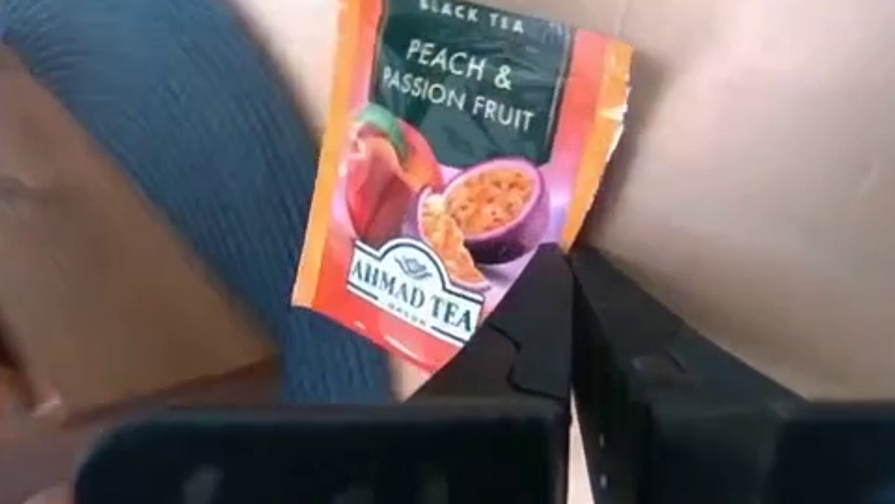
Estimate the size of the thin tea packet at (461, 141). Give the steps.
True span ≈ 7.3 cm
Edges: (413, 361), (491, 8)
Span in the image = √((491 - 413)² + (361 - 8)²) = 362 px
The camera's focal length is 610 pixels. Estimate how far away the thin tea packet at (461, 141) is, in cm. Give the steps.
Distance = focal length · true span / span in the image = 610 · 7.3 / 362 = 12.3 cm
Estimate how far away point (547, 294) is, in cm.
8.2
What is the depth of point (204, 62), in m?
0.180
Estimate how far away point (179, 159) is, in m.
0.190
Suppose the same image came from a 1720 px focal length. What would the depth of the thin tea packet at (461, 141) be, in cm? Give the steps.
Distance = focal length · true span / span in the image = 1720 · 7.3 / 362 = 34.7 cm
